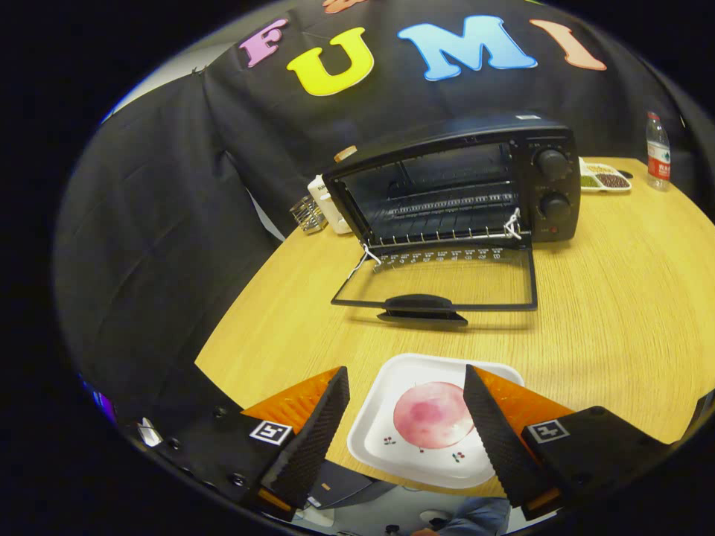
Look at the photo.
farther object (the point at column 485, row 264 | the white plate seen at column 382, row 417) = the point at column 485, row 264
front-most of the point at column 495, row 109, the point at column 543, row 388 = the point at column 543, row 388
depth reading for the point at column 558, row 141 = 0.146 m
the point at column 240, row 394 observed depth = 0.314 m
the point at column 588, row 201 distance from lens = 0.262 m
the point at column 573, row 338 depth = 0.158 m
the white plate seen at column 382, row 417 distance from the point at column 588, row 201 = 0.510 m
